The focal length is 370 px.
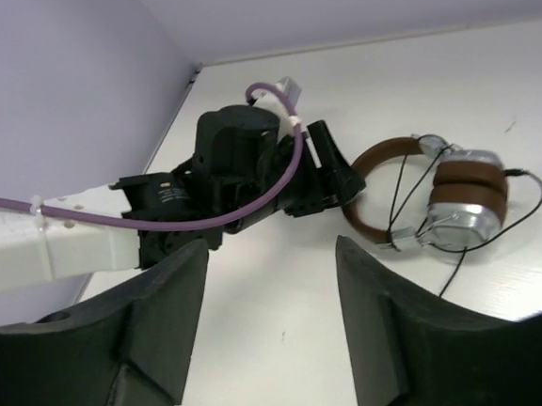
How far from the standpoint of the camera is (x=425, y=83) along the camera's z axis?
21.11 inches

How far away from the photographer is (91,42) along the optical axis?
0.731m

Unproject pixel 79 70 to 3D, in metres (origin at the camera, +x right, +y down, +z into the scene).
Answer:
(-0.367, -0.256, 0.718)

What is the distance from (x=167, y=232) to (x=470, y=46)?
506 mm

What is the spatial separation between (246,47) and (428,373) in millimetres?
844

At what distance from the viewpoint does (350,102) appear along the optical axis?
59.3 centimetres

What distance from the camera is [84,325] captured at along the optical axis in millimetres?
68

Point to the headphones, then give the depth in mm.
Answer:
[461, 202], 360 mm

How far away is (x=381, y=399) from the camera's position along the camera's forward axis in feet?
0.269

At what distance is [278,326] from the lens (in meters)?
0.473

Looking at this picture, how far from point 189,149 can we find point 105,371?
0.705 metres

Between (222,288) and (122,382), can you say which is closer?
(122,382)

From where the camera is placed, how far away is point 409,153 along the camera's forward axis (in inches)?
19.16

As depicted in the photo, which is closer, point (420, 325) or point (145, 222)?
point (420, 325)

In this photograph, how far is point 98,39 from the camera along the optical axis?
0.740 m

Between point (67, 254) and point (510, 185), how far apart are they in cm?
44.7

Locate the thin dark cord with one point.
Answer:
[453, 274]

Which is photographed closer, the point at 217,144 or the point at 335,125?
the point at 217,144

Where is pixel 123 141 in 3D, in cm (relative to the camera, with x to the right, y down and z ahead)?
(-31.7, -13.3, 80.9)
